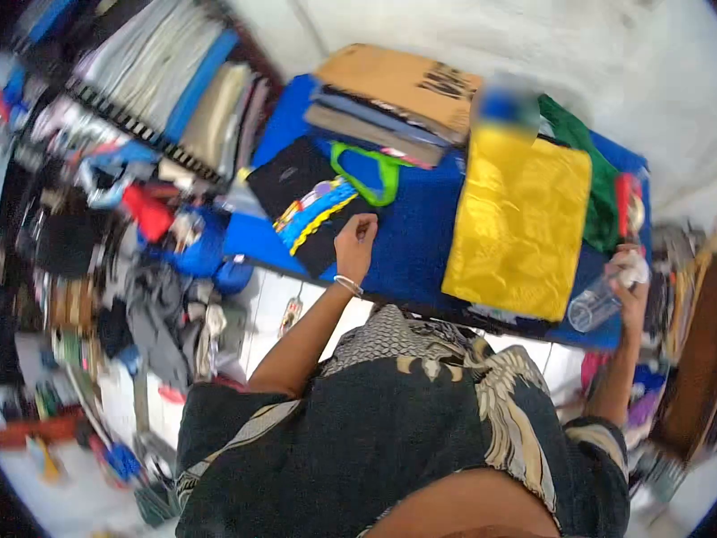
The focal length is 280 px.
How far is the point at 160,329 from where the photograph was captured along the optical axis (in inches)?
37.76

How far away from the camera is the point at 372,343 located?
0.31m

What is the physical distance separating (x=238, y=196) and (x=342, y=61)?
419 millimetres

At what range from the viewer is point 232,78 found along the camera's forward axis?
51.4cm

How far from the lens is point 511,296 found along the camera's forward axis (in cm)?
34.9

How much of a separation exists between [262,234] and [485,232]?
49.8cm

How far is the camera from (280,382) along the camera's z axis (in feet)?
1.15

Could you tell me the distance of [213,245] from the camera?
3.797ft

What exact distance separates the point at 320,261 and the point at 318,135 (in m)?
0.31

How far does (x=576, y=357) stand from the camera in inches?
42.48

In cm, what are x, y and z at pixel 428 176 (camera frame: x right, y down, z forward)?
(14.4, -19.2, 53.5)

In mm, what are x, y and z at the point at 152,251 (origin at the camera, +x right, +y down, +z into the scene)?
(-1099, -78, 1163)

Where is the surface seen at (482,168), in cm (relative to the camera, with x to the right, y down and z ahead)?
(18.4, -14.9, 36.0)

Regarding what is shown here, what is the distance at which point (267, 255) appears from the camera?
0.64 meters

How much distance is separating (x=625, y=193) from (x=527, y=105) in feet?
0.97

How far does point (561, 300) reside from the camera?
32.8 cm
